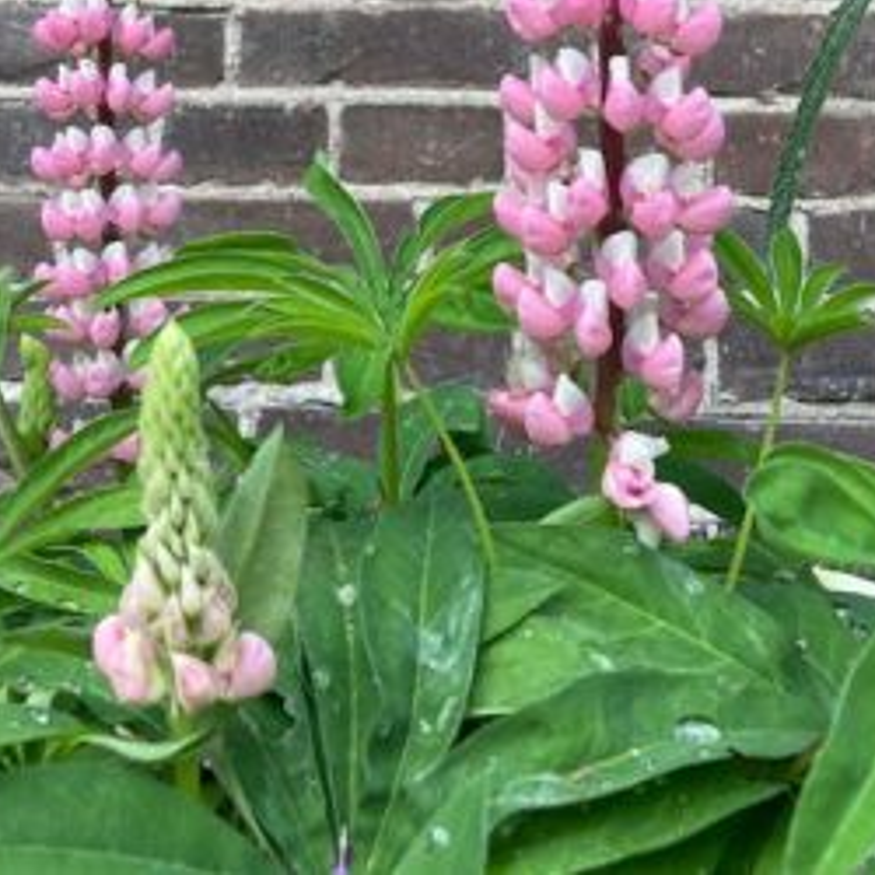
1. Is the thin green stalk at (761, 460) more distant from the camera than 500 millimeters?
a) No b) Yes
b) Yes
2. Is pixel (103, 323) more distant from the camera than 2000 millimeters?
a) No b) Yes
a) No
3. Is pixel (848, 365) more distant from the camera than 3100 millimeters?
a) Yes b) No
b) No
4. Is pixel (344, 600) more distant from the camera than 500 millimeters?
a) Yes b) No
a) Yes
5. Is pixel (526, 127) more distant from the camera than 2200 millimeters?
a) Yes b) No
b) No
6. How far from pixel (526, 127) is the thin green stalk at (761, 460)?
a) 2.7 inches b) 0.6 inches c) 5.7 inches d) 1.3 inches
c) 5.7 inches
